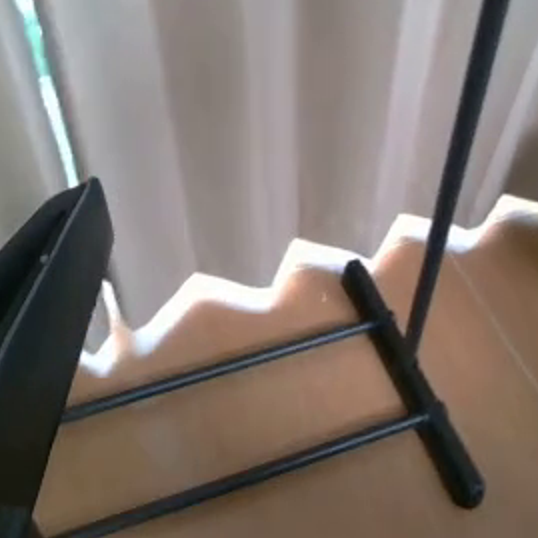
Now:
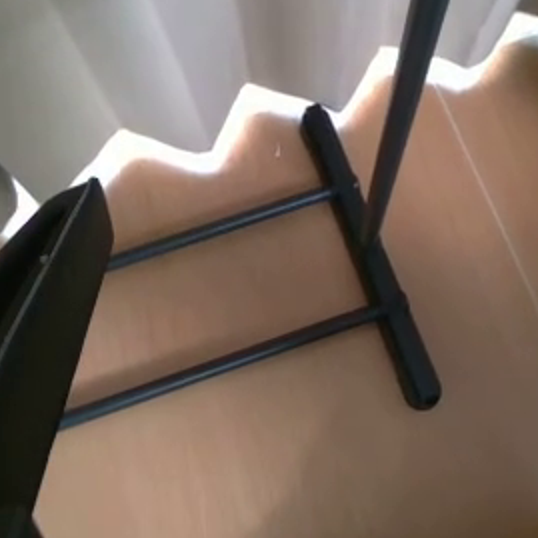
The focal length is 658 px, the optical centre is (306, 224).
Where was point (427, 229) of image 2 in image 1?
[451, 355]
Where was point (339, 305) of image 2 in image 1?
[384, 414]
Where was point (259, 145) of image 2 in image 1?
[307, 292]
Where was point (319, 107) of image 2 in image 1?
[357, 260]
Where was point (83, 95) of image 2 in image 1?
[179, 234]
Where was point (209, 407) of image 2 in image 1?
[271, 504]
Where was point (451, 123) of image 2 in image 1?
[461, 273]
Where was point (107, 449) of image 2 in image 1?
out of view
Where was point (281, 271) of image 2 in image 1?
[330, 388]
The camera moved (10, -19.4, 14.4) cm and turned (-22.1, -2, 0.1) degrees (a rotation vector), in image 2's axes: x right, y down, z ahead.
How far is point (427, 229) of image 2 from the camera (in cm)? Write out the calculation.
Same point in image 1: (451, 355)
Lens distortion: small
Corrected for the turn = (451, 355) rotated by (22.1, 2, -0.1) degrees = (475, 98)
Parallax in y = 98 - 229 = -131 px
Pixels from centre = 98 - 224 = -126 px
Depth = (focal length · move down - pixels from centre · move ahead) / parallax = (658 · (-19.4) - (-126) · 14.4) / (-131) = (-12765.2 - (-1814.4)) / (-131) = -10950.8 / (-131) = 83.6 cm
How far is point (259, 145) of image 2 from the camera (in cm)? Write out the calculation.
Same point in image 1: (307, 292)
Lens distortion: small
Corrected for the turn = (307, 292) rotated by (22.1, 2, -0.1) degrees = (331, 33)
Parallax in y = 33 - 145 = -112 px
Pixels from centre = 33 - 224 = -191 px
Depth = (focal length · move down - pixels from centre · move ahead) / parallax = (658 · (-19.4) - (-191) · 14.4) / (-112) = (-12765.2 - (-2750.4)) / (-112) = -10014.8 / (-112) = 89.4 cm
